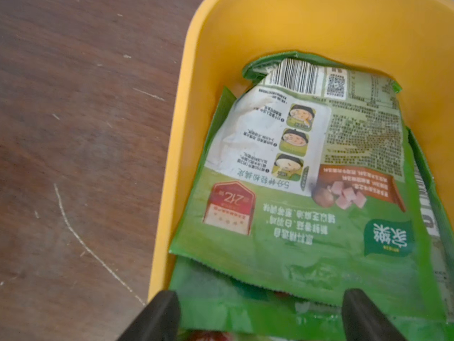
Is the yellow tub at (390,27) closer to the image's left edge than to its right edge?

No.

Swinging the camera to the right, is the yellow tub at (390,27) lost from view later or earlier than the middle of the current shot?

Later.

